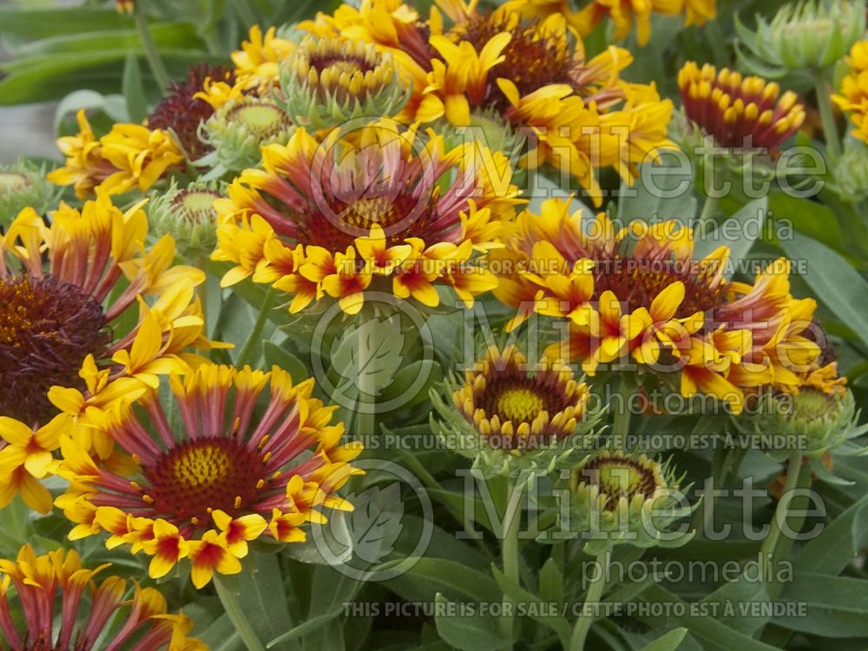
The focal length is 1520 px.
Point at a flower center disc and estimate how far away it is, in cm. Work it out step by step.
Pixel: (204, 479)
Edges: (145, 491), (263, 464)
Span in pixels = sqrt((263 - 145)**2 + (491 - 464)**2) = 121 px
Physical span ~ 2.6 cm
Depth = focal length * physical span / span in pixels = 1520 * 2.6 / 121 = 32.7 cm
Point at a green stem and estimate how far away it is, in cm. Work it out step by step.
Pixel: (510, 552)
Edges: (507, 647), (512, 483)
Span in pixels = sqrt((512 - 507)**2 + (647 - 483)**2) = 164 px
Physical span ~ 3.7 cm
Depth = focal length * physical span / span in pixels = 1520 * 3.7 / 164 = 34.3 cm
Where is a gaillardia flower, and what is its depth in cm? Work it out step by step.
Pixel: (655, 303)
Edges: (494, 251), (817, 358)
Span in pixels = sqrt((817 - 494)**2 + (358 - 251)**2) = 340 px
Physical span ~ 7.7 cm
Depth = focal length * physical span / span in pixels = 1520 * 7.7 / 340 = 34.4 cm
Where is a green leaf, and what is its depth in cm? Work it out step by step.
Pixel: (443, 581)
Edges: (384, 581), (499, 588)
Span in pixels = sqrt((499 - 384)**2 + (588 - 581)**2) = 115 px
Physical span ~ 2.7 cm
Depth = focal length * physical span / span in pixels = 1520 * 2.7 / 115 = 35.7 cm
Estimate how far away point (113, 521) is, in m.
0.304
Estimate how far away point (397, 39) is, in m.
0.388
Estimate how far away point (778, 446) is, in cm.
35.8
